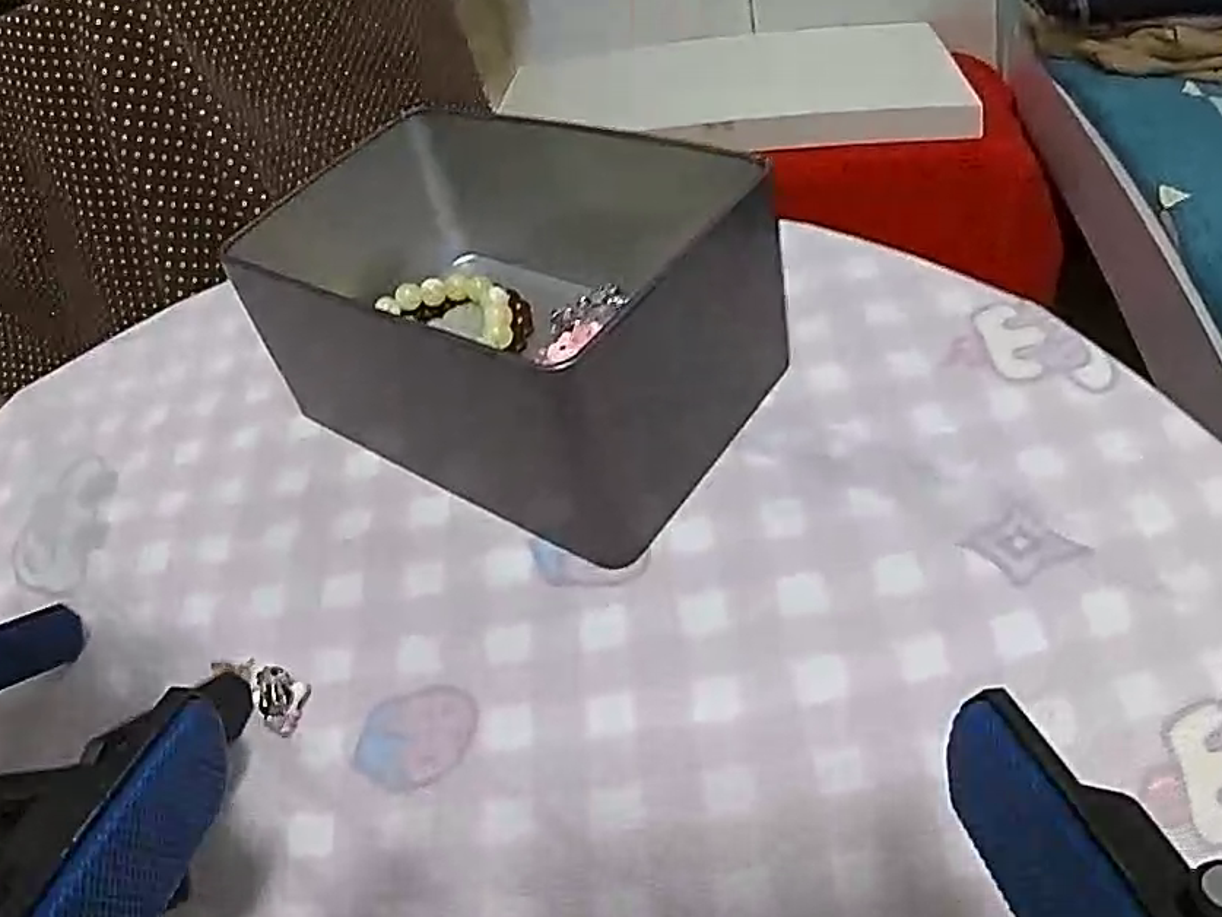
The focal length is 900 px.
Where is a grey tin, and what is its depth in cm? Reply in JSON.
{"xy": [675, 387], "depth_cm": 21.6}
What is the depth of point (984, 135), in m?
0.99
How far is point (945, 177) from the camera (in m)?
0.99
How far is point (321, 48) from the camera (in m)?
0.72
